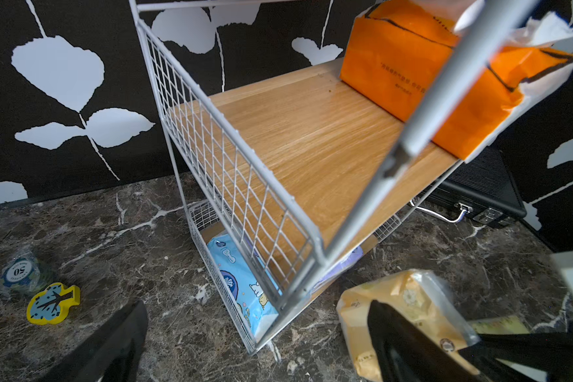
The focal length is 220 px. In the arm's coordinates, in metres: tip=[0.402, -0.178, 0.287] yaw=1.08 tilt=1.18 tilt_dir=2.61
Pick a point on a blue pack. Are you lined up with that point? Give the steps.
Blue pack: at (257, 309)
Spot straight below the gripper: (239, 366)
Offset right in the image ≈ 0.018 m
Offset up in the image ≈ 0.053 m
Image right, in the arm's axes = (cos(yaw), sin(yaw)) = (cos(1.08), sin(1.08)) = (0.471, 0.882)
Image up, in the arm's axes = (-sin(yaw), cos(yaw)) = (-0.882, 0.471)
Move = offset right × image right + offset up × image up = 0.018 × (0.471, 0.882) + 0.053 × (-0.882, 0.471) = (-0.038, 0.041) m
Target = tip + move = (0.402, -0.178) + (-0.038, 0.041) = (0.364, -0.137) m
Distance to move = √((-0.038)² + 0.041²) = 0.056 m
Lined up (within 0.02 m)? 0.056 ≥ 0.02, so no
